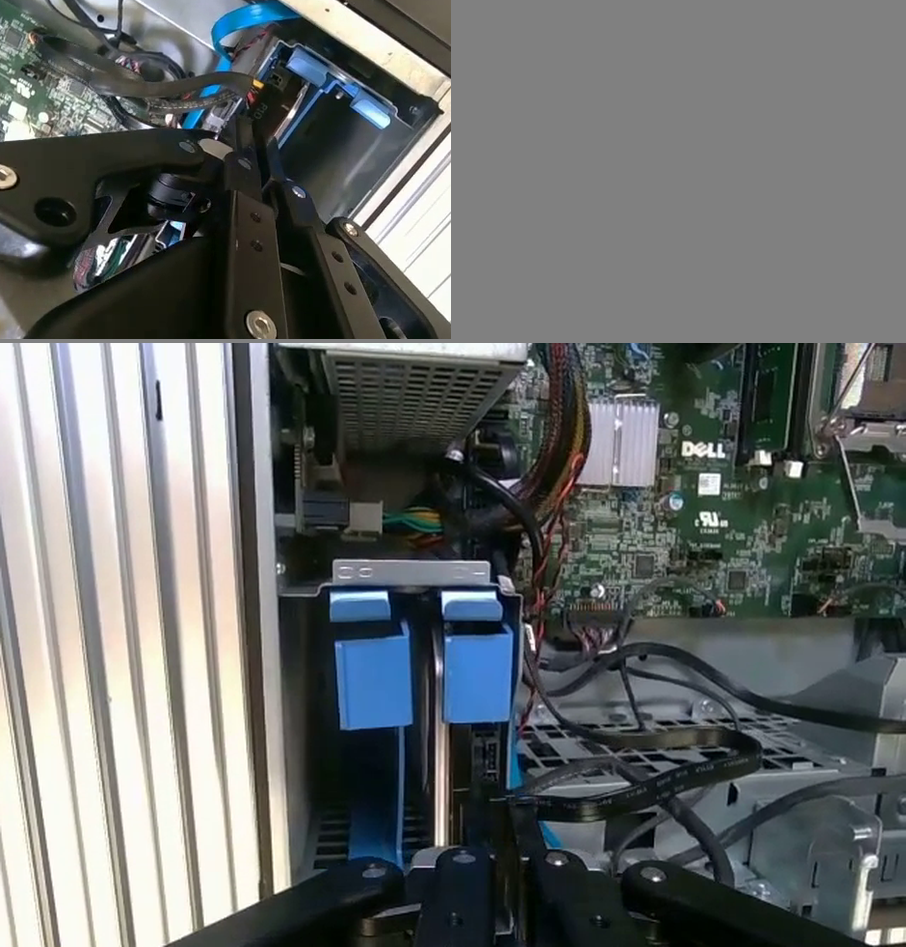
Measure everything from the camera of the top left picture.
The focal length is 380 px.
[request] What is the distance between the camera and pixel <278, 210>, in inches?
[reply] 4.7 inches
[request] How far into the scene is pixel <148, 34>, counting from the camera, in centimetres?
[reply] 29.3 centimetres
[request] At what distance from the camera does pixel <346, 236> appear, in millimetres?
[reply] 114 millimetres
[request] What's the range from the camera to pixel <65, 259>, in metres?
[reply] 0.071 metres
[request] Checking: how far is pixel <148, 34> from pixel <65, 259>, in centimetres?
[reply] 25.4 centimetres
